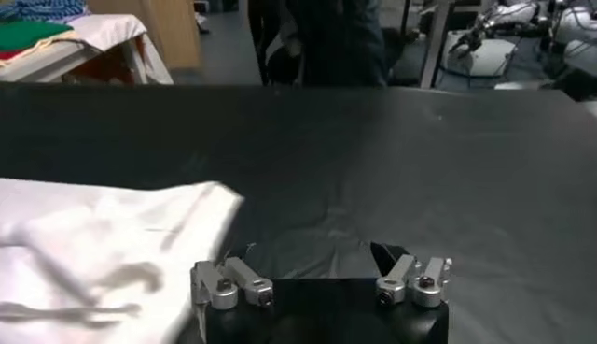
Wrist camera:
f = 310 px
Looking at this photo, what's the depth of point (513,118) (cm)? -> ~48.9 cm
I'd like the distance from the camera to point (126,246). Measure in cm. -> ~28.3 cm
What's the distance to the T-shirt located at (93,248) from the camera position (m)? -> ~0.278 m
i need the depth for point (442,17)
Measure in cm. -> ~141.2 cm
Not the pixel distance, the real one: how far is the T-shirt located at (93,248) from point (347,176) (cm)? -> ~28.2 cm
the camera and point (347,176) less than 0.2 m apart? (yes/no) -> no
